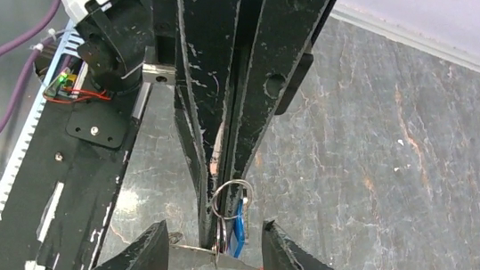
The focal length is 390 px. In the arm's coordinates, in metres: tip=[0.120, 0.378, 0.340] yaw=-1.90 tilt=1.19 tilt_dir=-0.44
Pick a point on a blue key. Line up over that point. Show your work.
Blue key: pixel (238, 230)
Spot straight below the gripper: (203, 238)
Gap right in the image ~ 0.015 m
Gap up in the image ~ 0.004 m
Image right, in the arm's axes = (cos(yaw), sin(yaw)) = (cos(-1.90), sin(-1.90)) = (-0.323, -0.946)
Image up, in the arm's axes = (-sin(yaw), cos(yaw)) = (0.946, -0.323)
Move = gap right * image right + gap up * image up = 0.015 * (-0.323, -0.946) + 0.004 * (0.946, -0.323) = (-0.001, -0.015) m
Goal = tip + move = (0.120, 0.378) + (-0.001, -0.015) = (0.119, 0.363) m
Distance to move = sqrt((-0.001)**2 + (-0.015)**2) = 0.015 m
Lined up before moving (within 0.02 m)? 0.015 < 0.02, so yes
